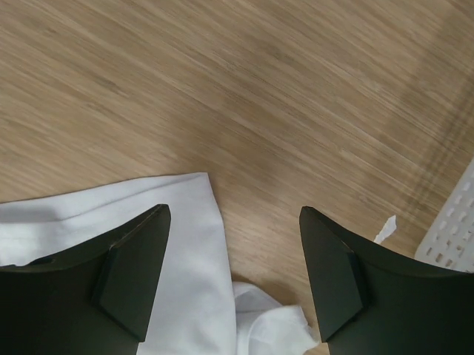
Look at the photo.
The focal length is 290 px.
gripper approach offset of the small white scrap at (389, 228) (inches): 1.2
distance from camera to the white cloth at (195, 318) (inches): 8.7
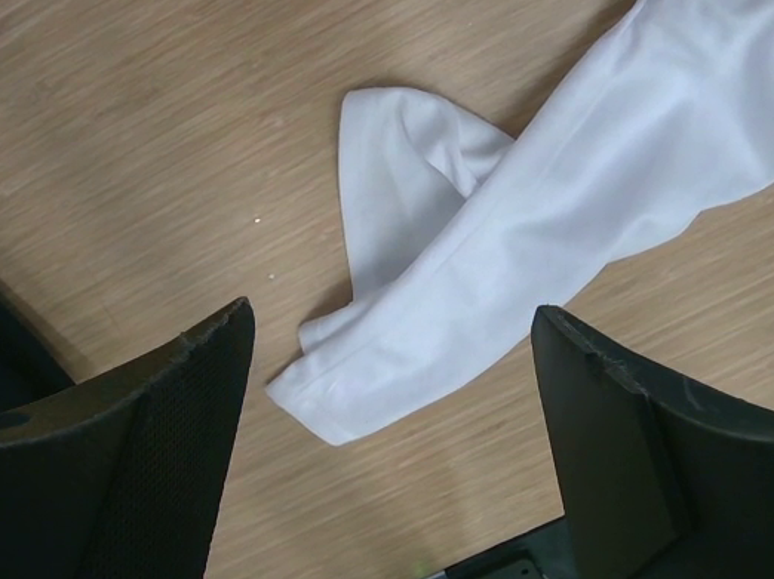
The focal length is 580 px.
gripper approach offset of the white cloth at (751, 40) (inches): 7.7
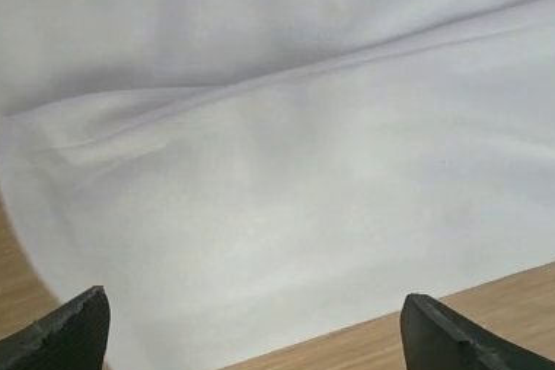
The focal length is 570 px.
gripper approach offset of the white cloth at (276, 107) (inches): 4.1
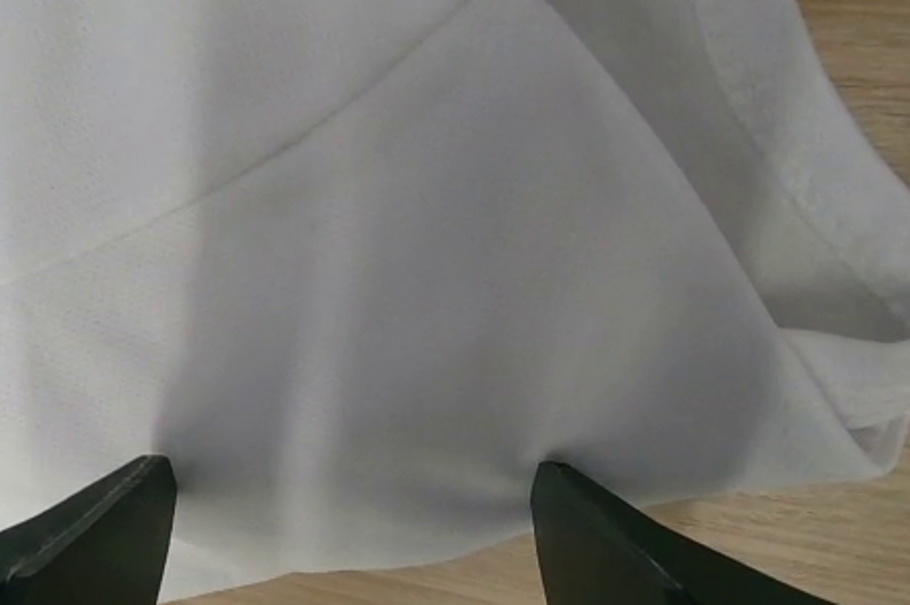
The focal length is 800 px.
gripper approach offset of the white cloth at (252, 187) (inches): 1.2
